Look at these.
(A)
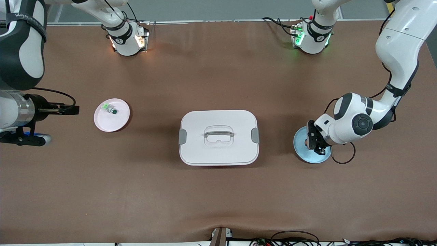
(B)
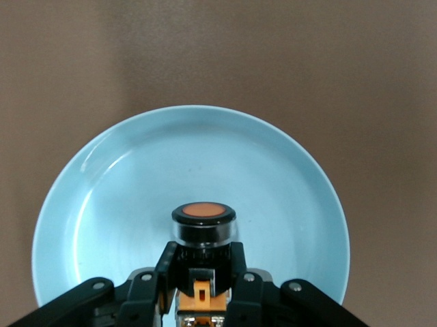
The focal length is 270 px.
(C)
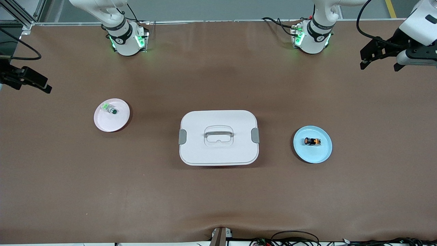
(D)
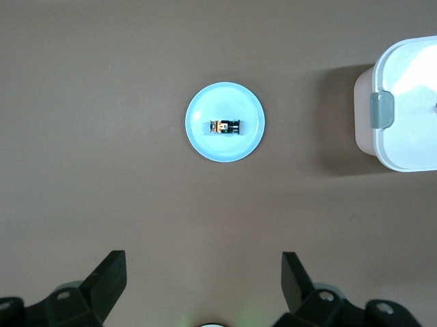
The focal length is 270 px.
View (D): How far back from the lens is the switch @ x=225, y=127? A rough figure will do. about 0.60 m
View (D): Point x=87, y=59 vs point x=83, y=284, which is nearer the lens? point x=83, y=284
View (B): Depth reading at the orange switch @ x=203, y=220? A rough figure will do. about 0.13 m
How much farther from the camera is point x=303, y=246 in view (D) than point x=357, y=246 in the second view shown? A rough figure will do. 0.49 m
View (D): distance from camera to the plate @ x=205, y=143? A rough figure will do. about 0.64 m
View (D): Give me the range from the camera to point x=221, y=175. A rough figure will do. about 0.65 m
